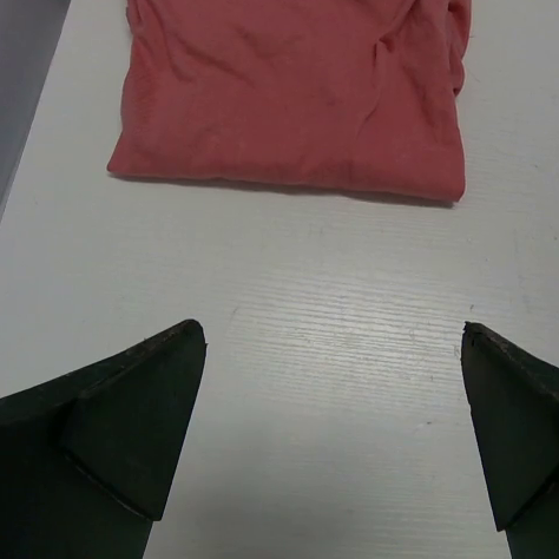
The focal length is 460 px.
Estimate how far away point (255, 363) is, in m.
0.306
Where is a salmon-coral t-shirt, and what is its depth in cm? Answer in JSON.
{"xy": [297, 93], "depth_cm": 32.5}
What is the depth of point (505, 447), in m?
0.107
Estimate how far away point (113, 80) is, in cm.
35.2
